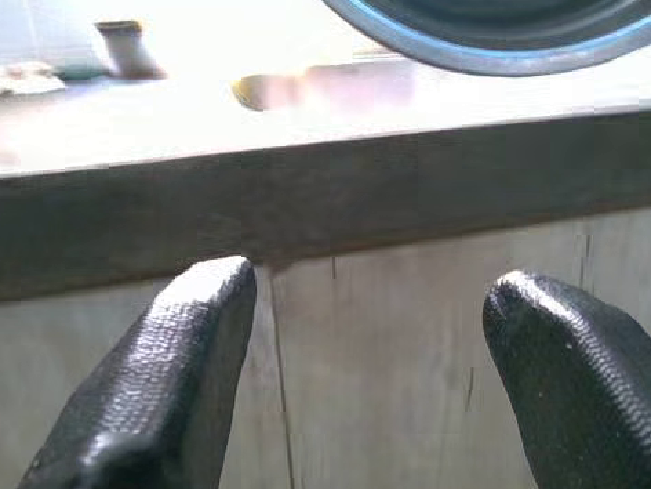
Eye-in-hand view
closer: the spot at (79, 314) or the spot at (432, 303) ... spot at (79, 314)
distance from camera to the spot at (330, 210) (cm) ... 42.1
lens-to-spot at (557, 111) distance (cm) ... 44.5
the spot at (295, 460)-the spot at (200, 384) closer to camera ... spot at (200, 384)
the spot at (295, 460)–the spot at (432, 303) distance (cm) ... 20.8
